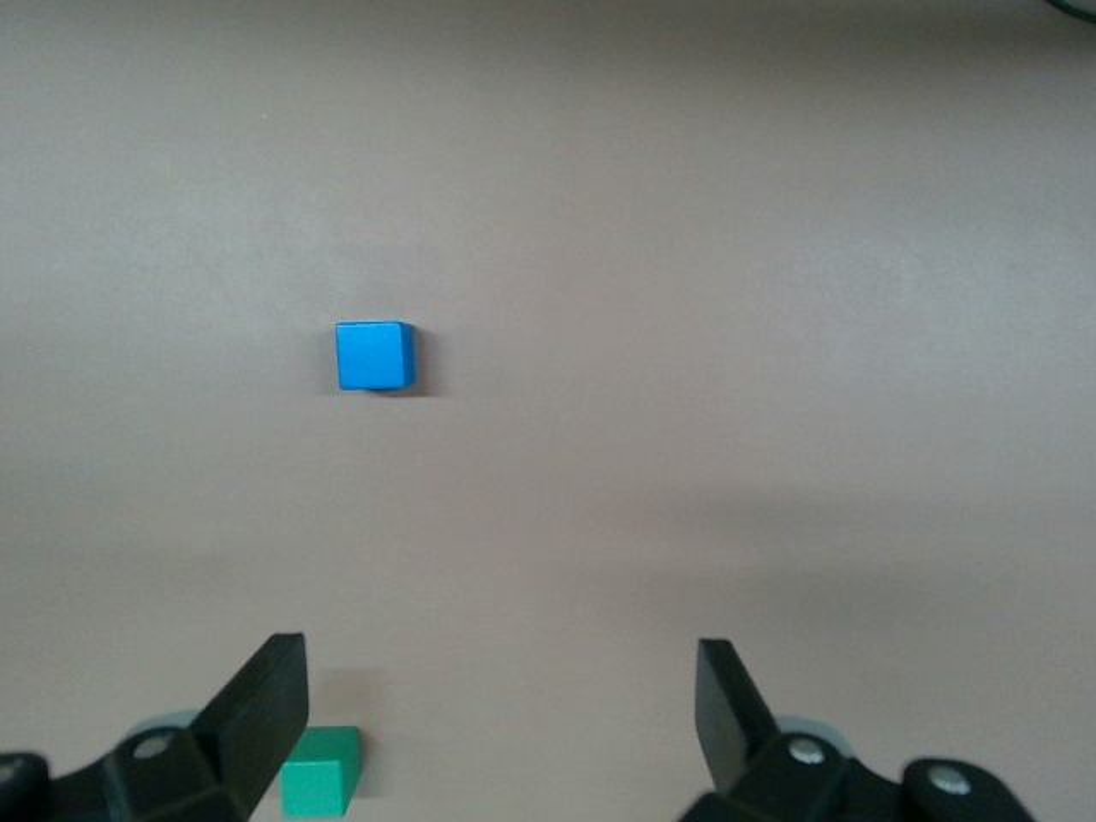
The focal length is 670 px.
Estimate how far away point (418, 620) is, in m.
0.562
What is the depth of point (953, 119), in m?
0.535
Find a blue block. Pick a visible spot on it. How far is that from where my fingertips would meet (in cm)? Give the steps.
Where the fingertips would meet: at (508, 654), depth: about 16.4 cm
Blue block: at (374, 351), depth: about 48.8 cm
Forward = object depth - fingertip depth = 48.8 - 16.4 = 32.4 cm
Right of the fingertips: about -12.0 cm
Down from the fingertips: about -10.5 cm
Distance = sqrt(forward^2 + right^2 + down^2) = sqrt(32.4^2 + (-12.0)^2 + (-10.5)^2) = 36.1 cm
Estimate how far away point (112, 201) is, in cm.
51.8
